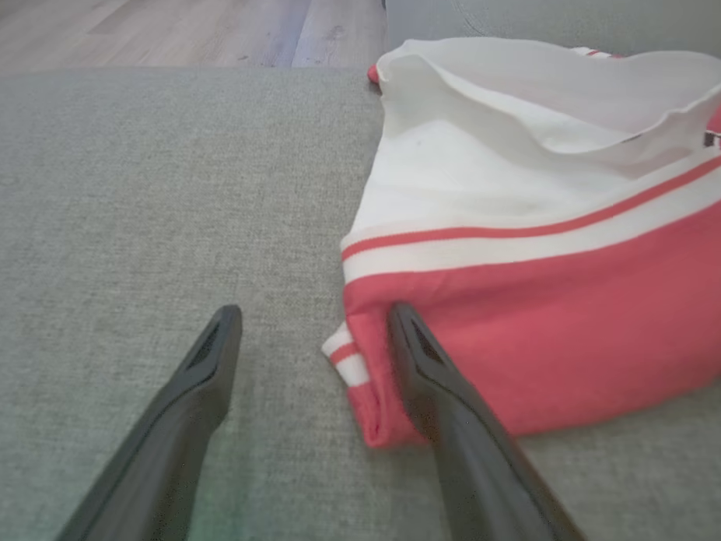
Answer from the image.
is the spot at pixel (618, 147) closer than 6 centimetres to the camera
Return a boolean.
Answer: false
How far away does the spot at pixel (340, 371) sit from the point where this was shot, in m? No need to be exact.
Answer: Close to 0.10 metres.
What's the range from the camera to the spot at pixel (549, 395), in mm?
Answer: About 100 millimetres.
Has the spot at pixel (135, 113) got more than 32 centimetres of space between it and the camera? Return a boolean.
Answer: false
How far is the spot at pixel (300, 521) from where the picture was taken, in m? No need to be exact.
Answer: Close to 0.08 metres.
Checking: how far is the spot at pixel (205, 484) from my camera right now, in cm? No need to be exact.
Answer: 8 centimetres.
